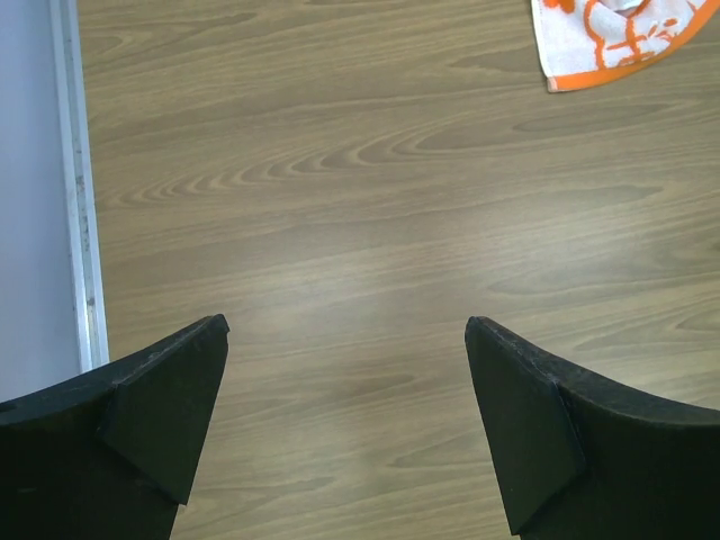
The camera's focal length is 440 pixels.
Question: Give me the depth of the spot at pixel (605, 495). Round it.
Answer: 7 cm

Question: Is distance camera to the spot at pixel (95, 189) smaller than 30 cm? Reply YES or NO.
Answer: NO

Question: How far does the camera sit from the spot at pixel (519, 78)? Round it.
Answer: 43 cm

Question: In this image, is the spot at pixel (158, 458) over 25 cm away from the camera? Reply YES or NO.
Answer: NO

Question: Does the spot at pixel (529, 296) sit beyond the 80 cm mark from the camera? Reply YES or NO.
Answer: NO

Question: How far is the spot at pixel (529, 296) away from the spot at pixel (158, 458)? Round it.
Answer: 36 cm

Question: What is the Euclidean distance between the spot at pixel (95, 189) and the spot at pixel (476, 48)? Round it.
Answer: 39 cm

Question: If you stretched a string from the spot at pixel (44, 356) straight to the spot at pixel (605, 495), how long would it be? Round it.
Answer: 46 cm

